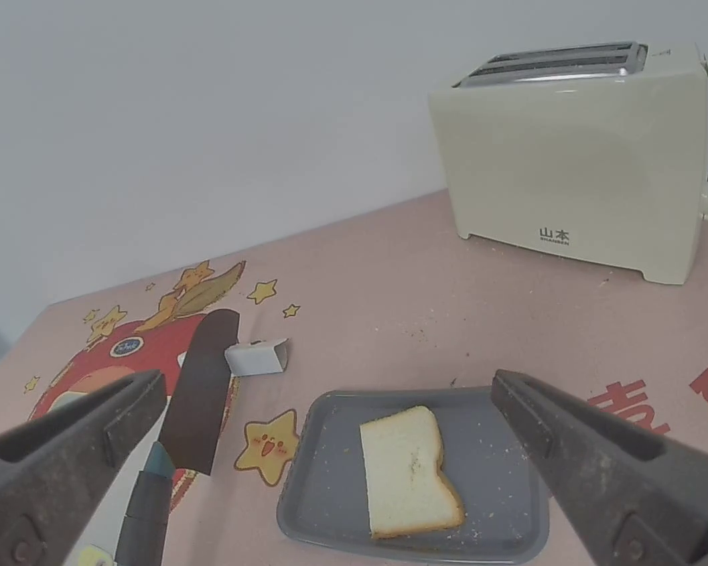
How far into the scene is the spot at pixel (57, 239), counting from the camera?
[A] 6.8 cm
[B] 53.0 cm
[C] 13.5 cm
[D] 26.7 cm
[B]
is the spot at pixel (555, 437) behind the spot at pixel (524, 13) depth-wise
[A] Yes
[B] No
[B]
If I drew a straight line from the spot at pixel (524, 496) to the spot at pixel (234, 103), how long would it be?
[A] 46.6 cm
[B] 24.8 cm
[A]
